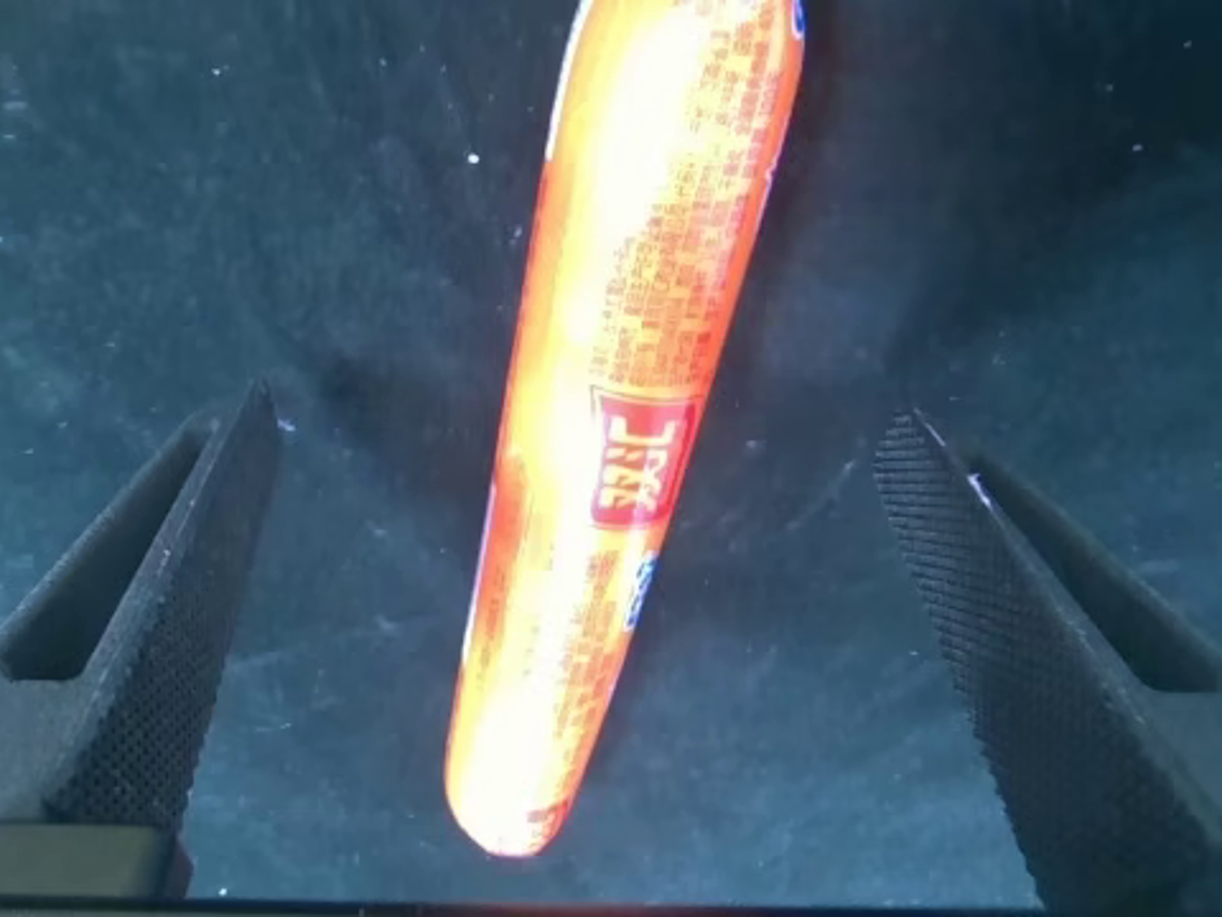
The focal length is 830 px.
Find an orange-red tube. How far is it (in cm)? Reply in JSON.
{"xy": [683, 64], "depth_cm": 8.9}
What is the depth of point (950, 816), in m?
0.202
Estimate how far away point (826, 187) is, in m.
0.117
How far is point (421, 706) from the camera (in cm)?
18.1
